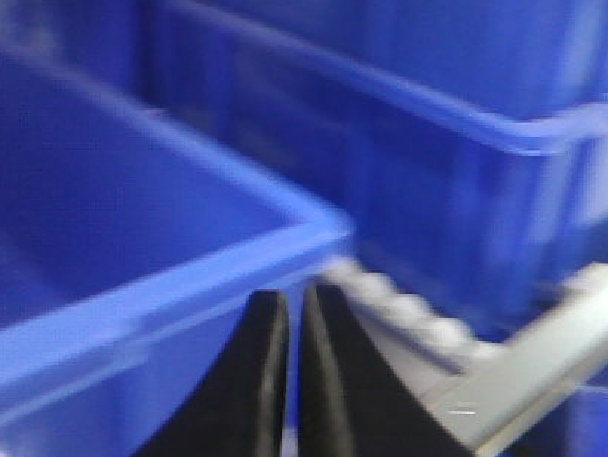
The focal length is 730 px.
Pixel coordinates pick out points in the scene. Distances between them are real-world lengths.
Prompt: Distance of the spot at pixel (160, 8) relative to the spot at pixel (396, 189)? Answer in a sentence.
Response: In the real scene, the spot at pixel (396, 189) and the spot at pixel (160, 8) are separated by 12.8 inches, point to point.

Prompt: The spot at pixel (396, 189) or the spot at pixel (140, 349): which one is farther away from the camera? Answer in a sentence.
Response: Of the spot at pixel (396, 189) and the spot at pixel (140, 349), the one with the larger depth is the spot at pixel (396, 189).

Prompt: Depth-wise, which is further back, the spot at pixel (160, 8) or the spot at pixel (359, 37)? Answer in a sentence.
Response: Out of the spot at pixel (160, 8) and the spot at pixel (359, 37), the one further from the camera is the spot at pixel (160, 8).

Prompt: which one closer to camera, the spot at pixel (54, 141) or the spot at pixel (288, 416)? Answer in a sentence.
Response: The nearer to the camera, of the spot at pixel (54, 141) and the spot at pixel (288, 416), is the spot at pixel (288, 416).

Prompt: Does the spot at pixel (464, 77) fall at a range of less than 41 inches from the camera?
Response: Yes

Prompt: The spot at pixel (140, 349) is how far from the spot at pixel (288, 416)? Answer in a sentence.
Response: distance from the spot at pixel (288, 416) to the spot at pixel (140, 349) is roughly 5.9 inches

